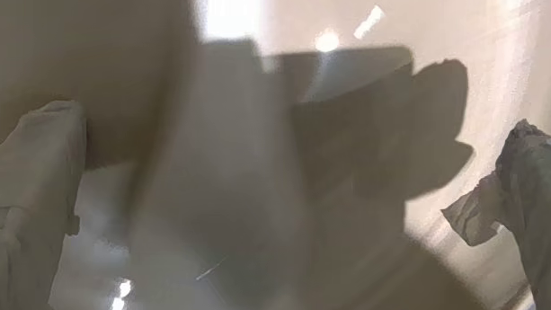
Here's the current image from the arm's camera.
Can you tell how far point <86, 286> is from the camera? No need to be exact.
Answer: 148 mm
Point <152, 178>: less than 100 mm from camera? Write 1 for yes and 0 for no.
Answer: 0
distance camera point <191, 110>
No need to be exact.
Answer: 138 mm
What's the distance from my viewpoint to point <415, 204>? No need to be exact.
Answer: 164 mm
Please report the distance between the lens and point <176, 89>. No need to be exact.
Answer: 136 mm
Range to point <419, 238>? No need to be exact.
Answer: 167 mm
Depth of point <100, 122> from the viewer? No need to be exact.
Answer: 135 mm
Can you measure point <419, 238> to point <100, 122>? No need to be exact.
Answer: 93 mm
